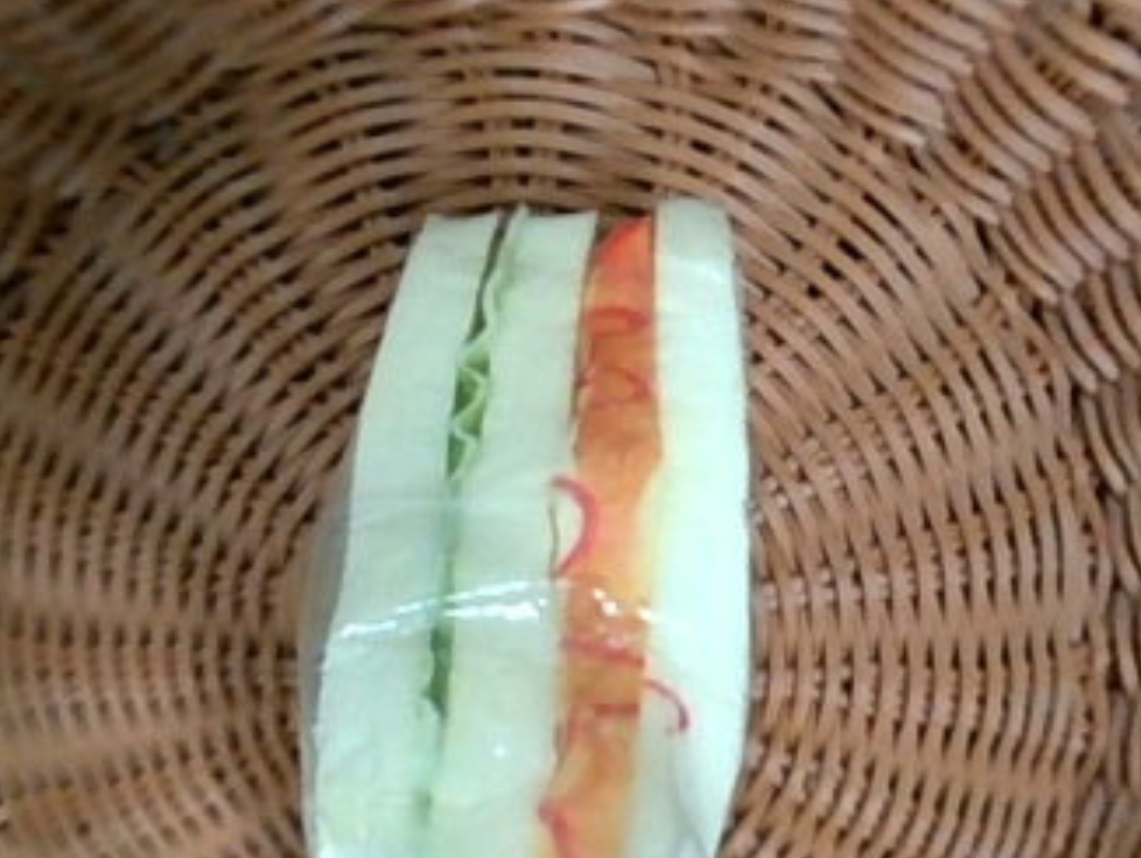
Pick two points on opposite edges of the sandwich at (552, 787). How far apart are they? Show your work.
Actual size ≈ 4.6 cm
Endpoints: (306, 787), (733, 787)
Size in pixels = 733 - 306 = 427 px
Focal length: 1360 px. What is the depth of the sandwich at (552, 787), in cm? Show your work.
Distance from the camera = focal length · actual size / size in pixels = 1360 · 4.6 / 427 = 14.7 cm
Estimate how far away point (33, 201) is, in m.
0.231
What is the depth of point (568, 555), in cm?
15.2
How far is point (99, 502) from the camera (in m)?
0.243
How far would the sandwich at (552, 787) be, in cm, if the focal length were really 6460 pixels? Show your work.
Distance from the camera = focal length · actual size / size in pixels = 6460 · 4.6 / 427 = 69.6 cm
